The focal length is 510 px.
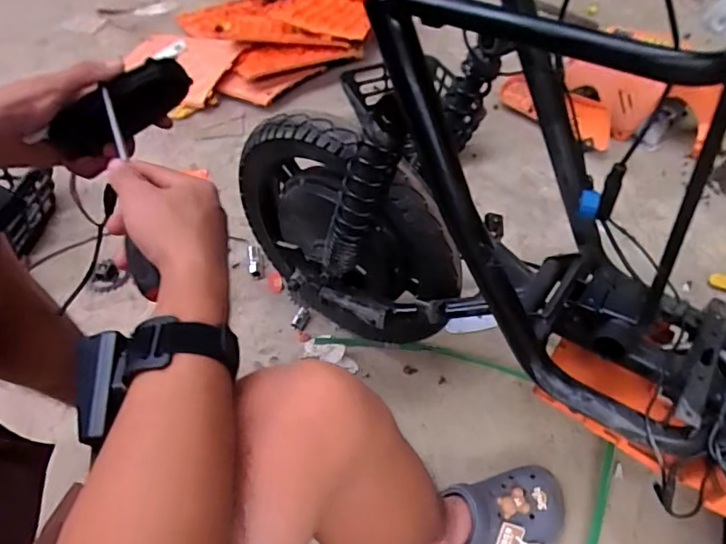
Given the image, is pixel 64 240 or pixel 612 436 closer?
pixel 612 436

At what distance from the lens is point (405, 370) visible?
852 mm

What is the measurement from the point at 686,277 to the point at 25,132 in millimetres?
1014

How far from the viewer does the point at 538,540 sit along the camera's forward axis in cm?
61.9

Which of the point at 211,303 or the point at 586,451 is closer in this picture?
the point at 211,303

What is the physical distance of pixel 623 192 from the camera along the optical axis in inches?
41.32

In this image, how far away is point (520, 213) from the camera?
1051 mm

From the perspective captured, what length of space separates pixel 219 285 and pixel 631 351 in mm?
451

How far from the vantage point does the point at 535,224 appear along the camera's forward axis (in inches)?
40.63

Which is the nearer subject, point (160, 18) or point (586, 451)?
point (586, 451)

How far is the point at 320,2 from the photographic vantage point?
155.0 centimetres

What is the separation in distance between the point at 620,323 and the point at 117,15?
1881mm

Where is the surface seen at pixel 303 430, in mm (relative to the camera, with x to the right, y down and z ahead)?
(-34, 95, 308)

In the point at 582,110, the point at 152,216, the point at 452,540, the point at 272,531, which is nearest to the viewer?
the point at 272,531

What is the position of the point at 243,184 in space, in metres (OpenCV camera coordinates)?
(-0.176, -0.132, 0.818)

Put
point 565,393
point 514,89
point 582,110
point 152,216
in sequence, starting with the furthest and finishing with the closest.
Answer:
point 514,89 > point 582,110 > point 565,393 > point 152,216

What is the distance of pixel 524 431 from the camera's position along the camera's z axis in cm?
76.1

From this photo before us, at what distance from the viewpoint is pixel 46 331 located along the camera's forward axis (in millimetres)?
571

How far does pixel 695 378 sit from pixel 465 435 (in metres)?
0.364

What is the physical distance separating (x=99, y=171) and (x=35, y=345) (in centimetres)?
19.7

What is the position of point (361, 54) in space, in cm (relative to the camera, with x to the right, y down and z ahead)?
(0.5, -57.5, 140.1)

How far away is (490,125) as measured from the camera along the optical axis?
50.65 inches

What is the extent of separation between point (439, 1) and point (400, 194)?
277 millimetres
